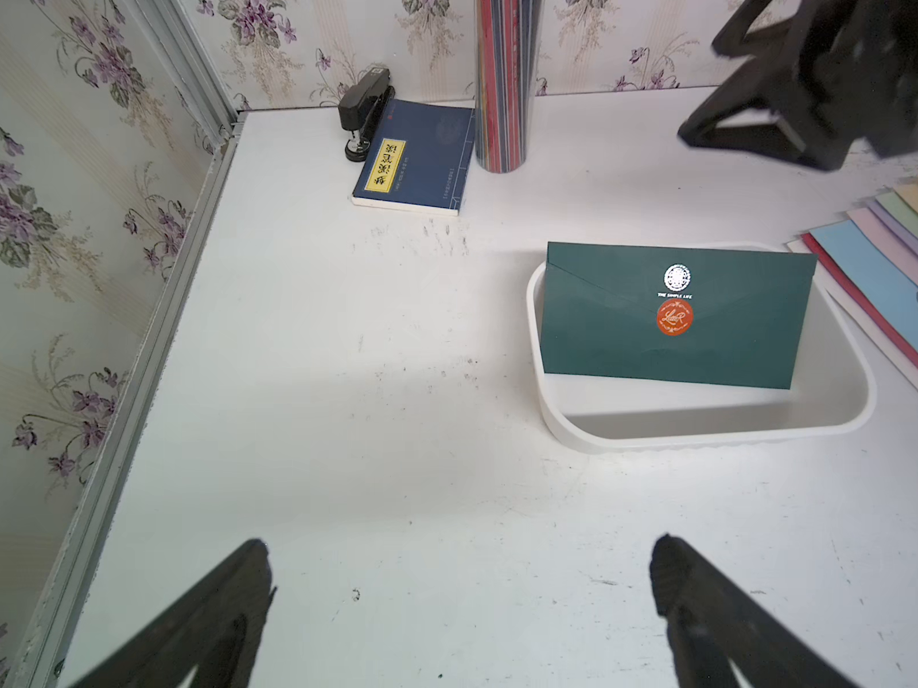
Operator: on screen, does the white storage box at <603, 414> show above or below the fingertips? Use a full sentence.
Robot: In the photo, the white storage box at <603, 414> is above the fingertips.
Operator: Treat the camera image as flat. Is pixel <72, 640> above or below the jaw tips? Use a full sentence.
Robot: Pixel <72, 640> appears below the jaw tips in the camera image.
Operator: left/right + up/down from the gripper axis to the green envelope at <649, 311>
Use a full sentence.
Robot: The sideways and vertical offset from the gripper's axis to the green envelope at <649, 311> is 14.6 cm to the right and 3.5 cm down.
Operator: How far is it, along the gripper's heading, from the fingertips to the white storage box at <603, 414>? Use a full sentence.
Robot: The fingertips would come level with the white storage box at <603, 414> after a forward move of 20.9 cm.
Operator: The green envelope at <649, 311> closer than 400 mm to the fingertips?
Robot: yes
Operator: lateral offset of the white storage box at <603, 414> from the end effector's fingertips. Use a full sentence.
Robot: The lateral move that lines the hand up with the white storage box at <603, 414> is 11.6 cm to the right.
